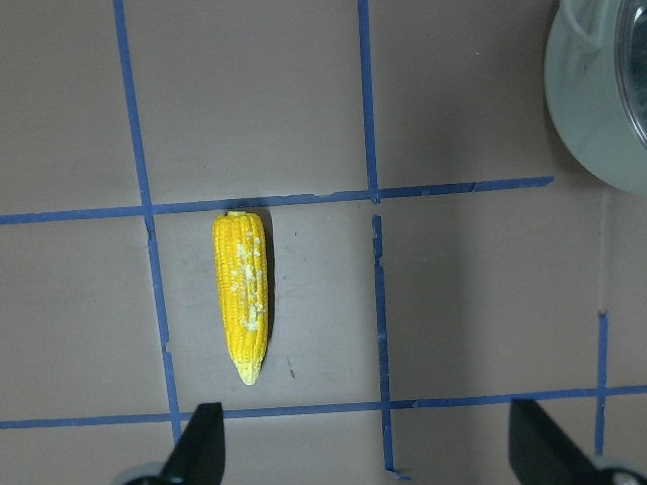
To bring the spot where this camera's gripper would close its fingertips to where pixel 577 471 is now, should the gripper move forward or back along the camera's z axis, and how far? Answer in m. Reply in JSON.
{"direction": "back", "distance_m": 0.051}

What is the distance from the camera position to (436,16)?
451 mm

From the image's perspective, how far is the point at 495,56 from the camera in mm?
457

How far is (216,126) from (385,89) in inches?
6.82

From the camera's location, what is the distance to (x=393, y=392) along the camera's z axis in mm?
521

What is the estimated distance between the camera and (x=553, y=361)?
51.2cm

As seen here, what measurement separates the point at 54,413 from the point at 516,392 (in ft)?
1.714

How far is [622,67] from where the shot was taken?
0.344 meters

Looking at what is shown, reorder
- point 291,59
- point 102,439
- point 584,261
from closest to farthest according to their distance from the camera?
point 291,59 → point 584,261 → point 102,439

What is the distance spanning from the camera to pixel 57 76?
1.525 ft

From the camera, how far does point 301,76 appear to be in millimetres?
462

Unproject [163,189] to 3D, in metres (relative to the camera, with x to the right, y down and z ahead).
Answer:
(-0.171, -0.054, 0.485)

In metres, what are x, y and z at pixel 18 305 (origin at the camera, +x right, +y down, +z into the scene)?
(-0.337, 0.070, 0.509)

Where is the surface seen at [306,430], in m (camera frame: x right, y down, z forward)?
(-0.024, 0.215, 0.532)

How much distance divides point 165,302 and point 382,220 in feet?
0.820

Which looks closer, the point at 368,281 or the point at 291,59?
the point at 291,59

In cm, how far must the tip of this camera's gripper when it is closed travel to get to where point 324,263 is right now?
33.9

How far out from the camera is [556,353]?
0.510m

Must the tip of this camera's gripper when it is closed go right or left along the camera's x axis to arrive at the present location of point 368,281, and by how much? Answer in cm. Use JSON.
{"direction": "right", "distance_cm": 3.1}

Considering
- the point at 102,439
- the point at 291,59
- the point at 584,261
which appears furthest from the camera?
the point at 102,439

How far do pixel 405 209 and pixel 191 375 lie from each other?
298 mm

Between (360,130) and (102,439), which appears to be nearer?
(360,130)

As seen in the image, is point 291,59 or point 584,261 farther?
point 584,261

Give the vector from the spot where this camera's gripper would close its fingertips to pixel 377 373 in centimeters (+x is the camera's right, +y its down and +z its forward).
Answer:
(4.3, 8.7, 35.7)

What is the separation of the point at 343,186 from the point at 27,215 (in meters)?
0.333

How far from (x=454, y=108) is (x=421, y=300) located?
201 mm

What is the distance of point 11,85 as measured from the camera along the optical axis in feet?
1.532
